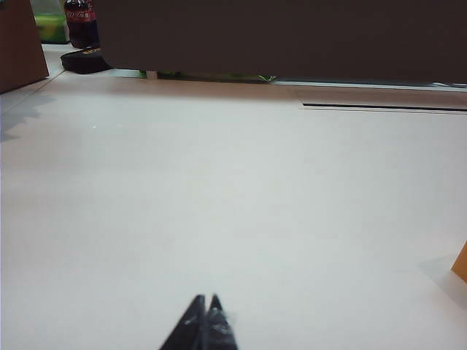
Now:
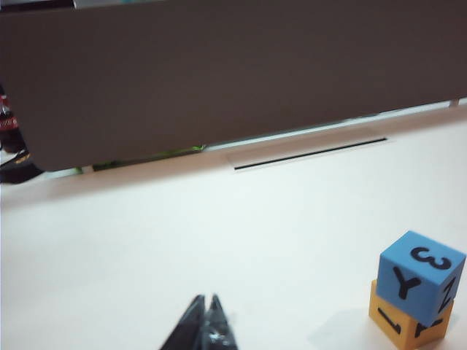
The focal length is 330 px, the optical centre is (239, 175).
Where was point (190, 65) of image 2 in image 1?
out of view
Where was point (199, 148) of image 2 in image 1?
[267, 79]
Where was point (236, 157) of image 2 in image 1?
[305, 95]
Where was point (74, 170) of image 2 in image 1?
[139, 73]
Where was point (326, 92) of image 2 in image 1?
[421, 45]
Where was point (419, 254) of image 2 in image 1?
out of view
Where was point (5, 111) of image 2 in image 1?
[80, 2]
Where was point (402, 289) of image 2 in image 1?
out of view
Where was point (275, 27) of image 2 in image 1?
out of view
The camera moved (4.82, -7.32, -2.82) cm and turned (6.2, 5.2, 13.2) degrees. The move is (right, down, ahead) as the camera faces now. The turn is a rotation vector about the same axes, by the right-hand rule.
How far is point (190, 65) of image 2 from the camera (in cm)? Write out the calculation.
Same point in image 1: out of view, so can't triangulate
Depth by eye ≈ 70.3 cm
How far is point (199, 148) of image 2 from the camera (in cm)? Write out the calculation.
Same point in image 1: (267, 79)
Lens distortion: small
Corrected for the turn = (267, 79) rotated by (-6.2, -5.2, -13.2) degrees = (219, 116)
Disparity in y = 116 - 148 = -32 px
Pixels from centre = 116 - 175 = -59 px
Depth = (focal length · move down - pixels from centre · move ahead) / disparity = (330 · (-7.32) - (-59) · (-2.82)) / (-32) = (-2415.6 - 166.38) / (-32) = -2581.98 / (-32) = 80.7 cm
